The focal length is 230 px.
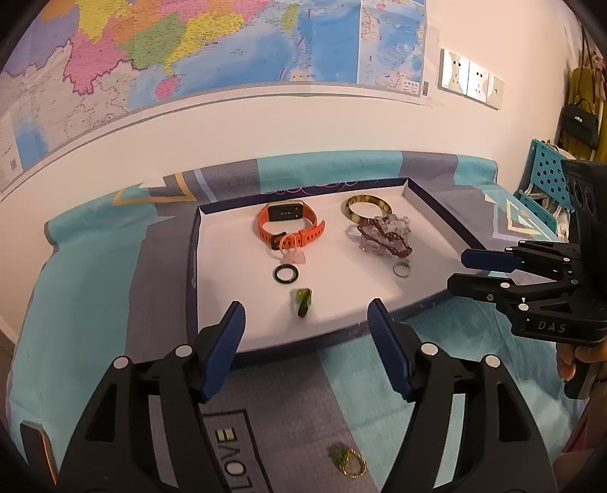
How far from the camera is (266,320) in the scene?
0.181 metres

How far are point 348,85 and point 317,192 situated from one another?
182 millimetres

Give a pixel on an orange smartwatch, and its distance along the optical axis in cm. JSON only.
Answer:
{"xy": [290, 224], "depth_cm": 27.3}

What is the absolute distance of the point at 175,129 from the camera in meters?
0.263

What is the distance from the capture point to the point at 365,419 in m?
0.123

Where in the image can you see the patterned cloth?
(95,284)

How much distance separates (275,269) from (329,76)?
28.2 centimetres

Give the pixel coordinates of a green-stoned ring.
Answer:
(302, 301)

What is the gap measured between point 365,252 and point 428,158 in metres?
0.294

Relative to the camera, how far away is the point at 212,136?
0.287m

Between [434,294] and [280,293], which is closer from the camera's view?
[434,294]

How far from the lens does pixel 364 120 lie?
334 millimetres

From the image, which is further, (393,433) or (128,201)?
(128,201)

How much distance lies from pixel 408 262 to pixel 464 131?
40.4 centimetres

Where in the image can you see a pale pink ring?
(292, 255)

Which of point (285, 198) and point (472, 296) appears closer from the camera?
point (472, 296)

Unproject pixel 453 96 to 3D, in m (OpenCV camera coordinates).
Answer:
(0.301, -0.300, 0.330)

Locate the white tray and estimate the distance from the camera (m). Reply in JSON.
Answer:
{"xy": [227, 265], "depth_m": 0.224}

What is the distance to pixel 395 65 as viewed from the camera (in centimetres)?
27.8

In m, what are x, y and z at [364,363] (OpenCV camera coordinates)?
(0.045, 0.090, 0.156)

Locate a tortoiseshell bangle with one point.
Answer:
(367,208)

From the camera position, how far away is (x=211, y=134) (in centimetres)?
28.5

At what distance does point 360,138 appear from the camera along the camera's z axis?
352mm
